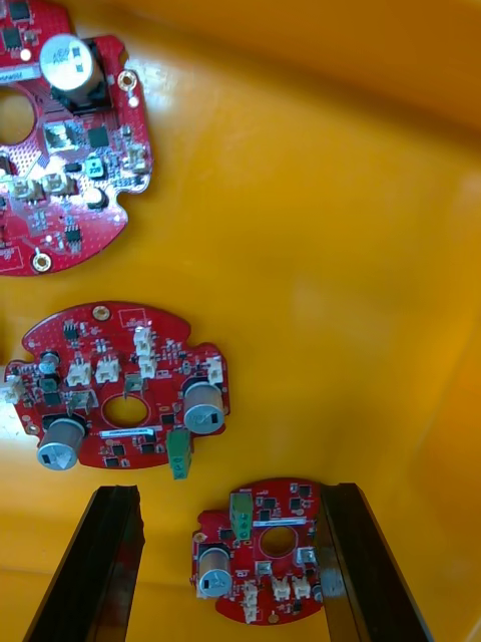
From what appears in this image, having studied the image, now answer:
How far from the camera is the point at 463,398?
0.18m

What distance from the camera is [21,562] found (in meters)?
0.21

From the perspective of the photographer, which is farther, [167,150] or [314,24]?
[167,150]

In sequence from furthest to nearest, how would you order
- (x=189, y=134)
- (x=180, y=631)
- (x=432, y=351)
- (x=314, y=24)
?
(x=180, y=631), (x=432, y=351), (x=189, y=134), (x=314, y=24)

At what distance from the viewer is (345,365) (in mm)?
183

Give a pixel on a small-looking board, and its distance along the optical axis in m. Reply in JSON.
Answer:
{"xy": [263, 552], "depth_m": 0.209}

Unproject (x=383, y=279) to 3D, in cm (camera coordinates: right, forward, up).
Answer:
(6.6, 17.0, 1.4)

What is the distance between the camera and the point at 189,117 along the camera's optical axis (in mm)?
142

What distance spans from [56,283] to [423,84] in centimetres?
15.1

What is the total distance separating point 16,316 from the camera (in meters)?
0.16

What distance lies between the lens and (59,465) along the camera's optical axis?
6.31 inches

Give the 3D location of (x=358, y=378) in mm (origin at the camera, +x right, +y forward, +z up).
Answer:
(60, 186, -32)

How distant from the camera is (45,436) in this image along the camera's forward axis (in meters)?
0.16

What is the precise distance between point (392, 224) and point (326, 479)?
0.13 metres

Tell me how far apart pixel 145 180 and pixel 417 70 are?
0.313 ft

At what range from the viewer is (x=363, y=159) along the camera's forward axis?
15.3 cm

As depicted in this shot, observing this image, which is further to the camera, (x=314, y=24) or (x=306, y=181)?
(x=306, y=181)

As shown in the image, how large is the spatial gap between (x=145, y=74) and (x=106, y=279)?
76mm
